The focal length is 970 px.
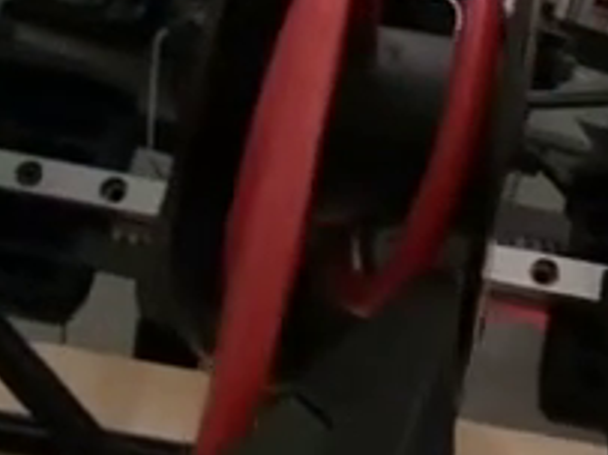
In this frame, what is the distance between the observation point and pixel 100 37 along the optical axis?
3.566 feet

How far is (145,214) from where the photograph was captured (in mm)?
231

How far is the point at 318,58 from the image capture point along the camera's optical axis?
0.400 feet

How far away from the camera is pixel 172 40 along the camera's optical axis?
97.7cm

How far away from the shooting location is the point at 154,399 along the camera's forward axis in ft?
2.654

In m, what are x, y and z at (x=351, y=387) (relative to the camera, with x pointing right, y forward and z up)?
(0.004, 0.076, -0.012)

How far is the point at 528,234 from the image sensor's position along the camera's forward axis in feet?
0.763

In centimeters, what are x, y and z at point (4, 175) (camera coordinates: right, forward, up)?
(-6.8, 23.6, 1.3)

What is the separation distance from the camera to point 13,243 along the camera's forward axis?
242 millimetres

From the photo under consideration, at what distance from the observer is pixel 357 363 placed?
0.080 metres

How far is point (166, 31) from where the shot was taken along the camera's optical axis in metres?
1.002
